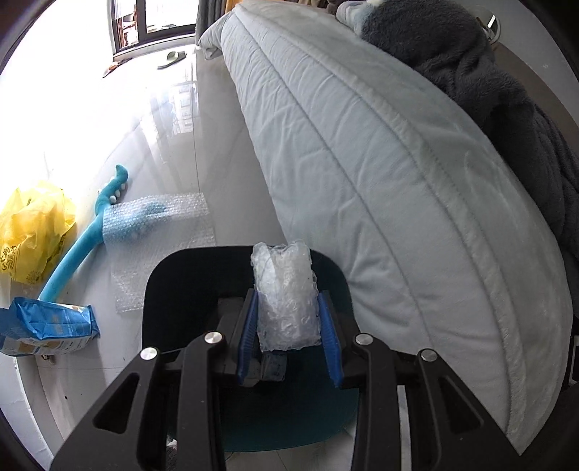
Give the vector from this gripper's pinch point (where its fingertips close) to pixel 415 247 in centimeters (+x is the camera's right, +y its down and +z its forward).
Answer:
(9.2, -3.0, 1.0)

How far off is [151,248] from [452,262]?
56.7cm

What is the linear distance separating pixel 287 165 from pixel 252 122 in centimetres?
17.6

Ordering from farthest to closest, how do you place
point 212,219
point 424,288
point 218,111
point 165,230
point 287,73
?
point 218,111
point 212,219
point 165,230
point 287,73
point 424,288

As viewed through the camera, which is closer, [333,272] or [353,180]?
[353,180]

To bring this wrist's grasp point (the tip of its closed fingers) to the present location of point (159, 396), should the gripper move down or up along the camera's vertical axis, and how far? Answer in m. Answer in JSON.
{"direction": "down", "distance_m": 0.017}

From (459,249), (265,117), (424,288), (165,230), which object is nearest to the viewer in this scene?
(459,249)

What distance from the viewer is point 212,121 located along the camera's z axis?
27.75 inches

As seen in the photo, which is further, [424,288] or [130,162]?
[130,162]

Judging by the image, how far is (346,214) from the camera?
193 mm

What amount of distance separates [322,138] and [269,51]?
0.253 metres

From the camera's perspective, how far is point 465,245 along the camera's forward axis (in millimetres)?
110

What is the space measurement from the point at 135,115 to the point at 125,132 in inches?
4.74

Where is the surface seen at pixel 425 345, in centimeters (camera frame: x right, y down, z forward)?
(10.3, 7.9, 13.0)

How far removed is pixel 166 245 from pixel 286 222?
1.085 ft

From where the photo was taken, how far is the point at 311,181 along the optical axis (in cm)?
23.3

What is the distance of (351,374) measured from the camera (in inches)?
2.50

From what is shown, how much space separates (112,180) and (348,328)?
0.715m

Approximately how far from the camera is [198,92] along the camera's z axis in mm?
779

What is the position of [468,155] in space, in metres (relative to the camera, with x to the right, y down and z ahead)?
(0.150, -0.070, 0.129)

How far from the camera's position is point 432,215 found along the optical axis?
0.129 m

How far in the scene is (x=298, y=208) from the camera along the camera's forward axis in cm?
28.1

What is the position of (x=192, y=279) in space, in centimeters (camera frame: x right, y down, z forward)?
(-10.9, 4.6, 23.7)

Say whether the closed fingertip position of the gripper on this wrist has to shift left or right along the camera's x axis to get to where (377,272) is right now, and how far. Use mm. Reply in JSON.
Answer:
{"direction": "right", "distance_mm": 75}

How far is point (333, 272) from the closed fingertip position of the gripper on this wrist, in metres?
0.119

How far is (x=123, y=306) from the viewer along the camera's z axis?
15.93 inches

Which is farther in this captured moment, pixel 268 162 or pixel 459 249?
pixel 268 162
